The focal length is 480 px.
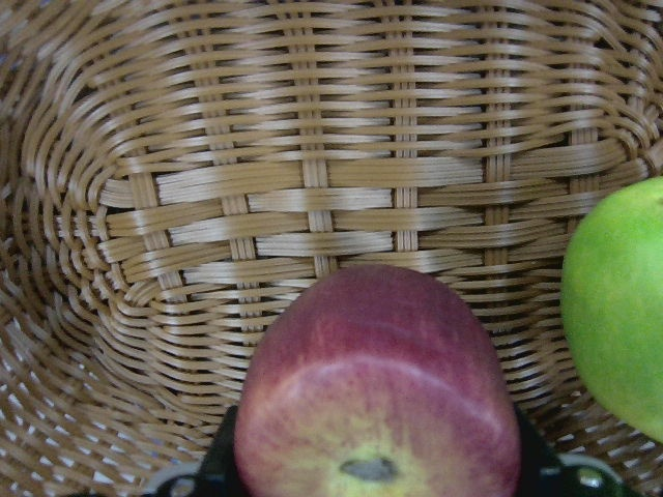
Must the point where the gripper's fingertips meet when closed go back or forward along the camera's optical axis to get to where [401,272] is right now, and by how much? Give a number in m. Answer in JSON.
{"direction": "back", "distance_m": 0.022}

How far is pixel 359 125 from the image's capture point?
0.173 meters

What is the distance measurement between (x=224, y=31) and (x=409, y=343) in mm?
124

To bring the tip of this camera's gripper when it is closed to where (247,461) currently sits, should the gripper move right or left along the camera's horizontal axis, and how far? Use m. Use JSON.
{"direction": "left", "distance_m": 0.032}

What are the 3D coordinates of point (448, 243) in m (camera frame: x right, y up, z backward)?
(0.044, 0.002, -0.184)

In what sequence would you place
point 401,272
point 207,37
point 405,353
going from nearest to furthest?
point 405,353 → point 401,272 → point 207,37

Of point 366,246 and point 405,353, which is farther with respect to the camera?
point 366,246

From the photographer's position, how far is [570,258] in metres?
0.158

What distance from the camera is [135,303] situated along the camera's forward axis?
18.2 centimetres

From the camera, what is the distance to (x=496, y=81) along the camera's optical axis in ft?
0.564

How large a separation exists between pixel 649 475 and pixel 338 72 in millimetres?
184

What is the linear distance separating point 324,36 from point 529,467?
145 millimetres

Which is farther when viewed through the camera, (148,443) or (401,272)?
(148,443)

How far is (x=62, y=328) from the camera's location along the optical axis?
186 millimetres

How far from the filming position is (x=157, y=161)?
17.2cm

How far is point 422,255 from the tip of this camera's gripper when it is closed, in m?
0.064

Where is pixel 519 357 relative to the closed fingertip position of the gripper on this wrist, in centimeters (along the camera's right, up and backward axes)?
(6.4, 1.3, -3.6)

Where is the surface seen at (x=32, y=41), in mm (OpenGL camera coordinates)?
(-98, 67, -156)

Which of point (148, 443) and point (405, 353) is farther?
point (148, 443)

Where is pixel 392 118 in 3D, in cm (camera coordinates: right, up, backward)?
(2.1, 4.7, -17.4)

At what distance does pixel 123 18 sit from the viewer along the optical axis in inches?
6.40

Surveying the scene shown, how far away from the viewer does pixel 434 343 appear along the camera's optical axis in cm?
11.2

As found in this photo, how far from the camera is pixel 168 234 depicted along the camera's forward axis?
178 mm

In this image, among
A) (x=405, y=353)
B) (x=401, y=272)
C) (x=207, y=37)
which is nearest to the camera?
(x=405, y=353)

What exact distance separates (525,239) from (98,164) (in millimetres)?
160

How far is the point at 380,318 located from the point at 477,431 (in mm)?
33

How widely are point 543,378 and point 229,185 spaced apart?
14.6 centimetres
